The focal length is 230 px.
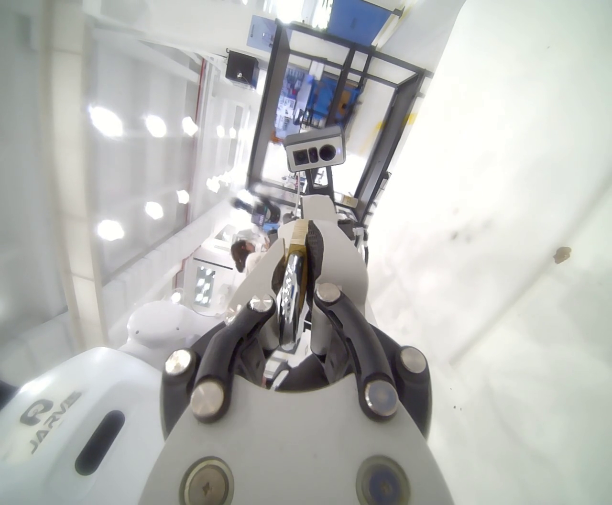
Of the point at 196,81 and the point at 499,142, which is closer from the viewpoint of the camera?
the point at 499,142

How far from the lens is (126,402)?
28.2cm

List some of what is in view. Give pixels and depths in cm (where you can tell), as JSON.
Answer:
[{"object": "bench", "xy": [501, 142], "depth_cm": 24.8}, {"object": "small brown fragment", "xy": [562, 253]}, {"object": "padlock", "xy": [294, 248], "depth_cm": 11.8}]

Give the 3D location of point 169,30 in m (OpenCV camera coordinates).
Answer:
(-2.044, -3.418, 3.423)

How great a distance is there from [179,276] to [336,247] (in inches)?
253.97

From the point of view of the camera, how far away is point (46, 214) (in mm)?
3034

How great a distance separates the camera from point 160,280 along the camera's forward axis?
5.08 m

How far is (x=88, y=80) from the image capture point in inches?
113.24

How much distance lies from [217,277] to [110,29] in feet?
16.00

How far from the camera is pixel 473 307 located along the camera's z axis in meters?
0.23

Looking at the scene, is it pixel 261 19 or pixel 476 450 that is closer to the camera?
pixel 476 450

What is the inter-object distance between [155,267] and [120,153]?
2.34 m

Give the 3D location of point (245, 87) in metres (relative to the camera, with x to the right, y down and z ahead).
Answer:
(-1.021, -3.008, 4.306)

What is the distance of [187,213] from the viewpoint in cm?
564.8

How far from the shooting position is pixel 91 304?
140.20 inches

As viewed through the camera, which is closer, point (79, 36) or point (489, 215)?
point (489, 215)

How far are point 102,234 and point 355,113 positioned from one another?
4899 mm

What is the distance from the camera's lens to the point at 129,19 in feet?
9.97
